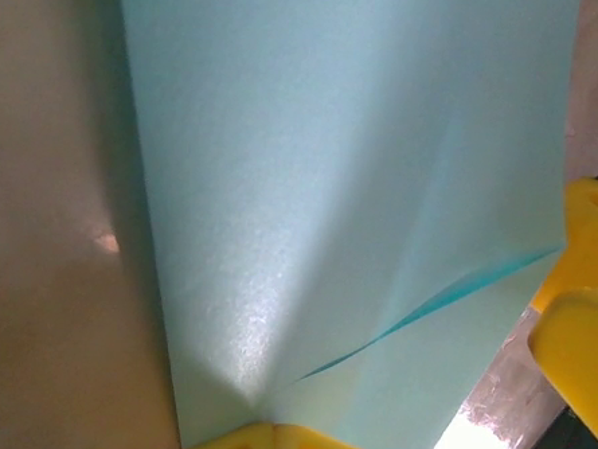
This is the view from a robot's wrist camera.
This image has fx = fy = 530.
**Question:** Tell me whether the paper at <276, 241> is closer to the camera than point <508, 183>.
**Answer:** Yes.

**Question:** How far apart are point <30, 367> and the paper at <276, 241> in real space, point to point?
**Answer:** ~3.4 cm.

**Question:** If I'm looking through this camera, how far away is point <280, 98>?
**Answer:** ~6.4 cm.

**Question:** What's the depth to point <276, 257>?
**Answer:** ~7.4 cm.

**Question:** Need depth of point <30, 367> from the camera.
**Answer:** ~5.3 cm.

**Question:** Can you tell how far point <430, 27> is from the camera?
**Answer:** ~8.0 cm.

